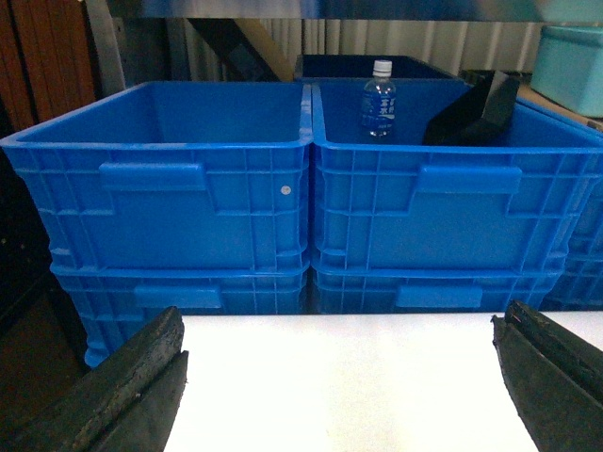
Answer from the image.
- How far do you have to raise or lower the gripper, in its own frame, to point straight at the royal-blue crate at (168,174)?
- 66mm down.
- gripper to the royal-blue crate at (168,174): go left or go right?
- Left.
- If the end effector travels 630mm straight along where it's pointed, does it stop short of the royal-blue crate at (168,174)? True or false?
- False.
